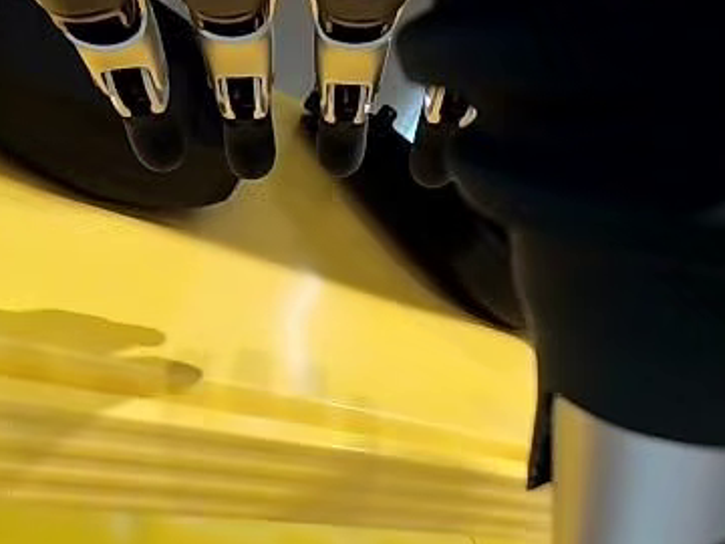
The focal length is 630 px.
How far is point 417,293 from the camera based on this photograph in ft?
1.138

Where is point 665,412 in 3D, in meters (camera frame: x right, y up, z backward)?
(0.028, -0.014, -0.063)

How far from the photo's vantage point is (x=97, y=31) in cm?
12.2

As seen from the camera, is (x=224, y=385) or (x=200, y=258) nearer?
(x=224, y=385)

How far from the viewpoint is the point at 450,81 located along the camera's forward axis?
0.217 feet

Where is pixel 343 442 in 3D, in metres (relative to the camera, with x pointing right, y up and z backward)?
(-0.006, -0.053, -0.193)

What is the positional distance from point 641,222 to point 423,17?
1.13 inches

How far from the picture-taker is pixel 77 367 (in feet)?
0.519

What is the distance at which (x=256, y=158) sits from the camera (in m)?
0.176

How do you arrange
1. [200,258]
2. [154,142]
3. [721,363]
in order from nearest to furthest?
[721,363] → [154,142] → [200,258]

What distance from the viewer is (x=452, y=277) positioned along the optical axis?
1.201 feet

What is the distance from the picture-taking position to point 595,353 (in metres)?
0.065

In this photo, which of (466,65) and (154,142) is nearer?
(466,65)

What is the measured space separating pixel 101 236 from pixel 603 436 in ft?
0.674

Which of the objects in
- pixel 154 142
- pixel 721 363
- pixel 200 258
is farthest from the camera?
pixel 200 258

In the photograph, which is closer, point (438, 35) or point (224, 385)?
point (438, 35)

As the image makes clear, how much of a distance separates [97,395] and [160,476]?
2.9 centimetres

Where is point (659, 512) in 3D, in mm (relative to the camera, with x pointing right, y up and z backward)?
(30, -25, -68)

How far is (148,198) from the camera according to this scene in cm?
26.4

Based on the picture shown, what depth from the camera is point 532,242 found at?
64mm

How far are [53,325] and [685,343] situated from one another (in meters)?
0.158
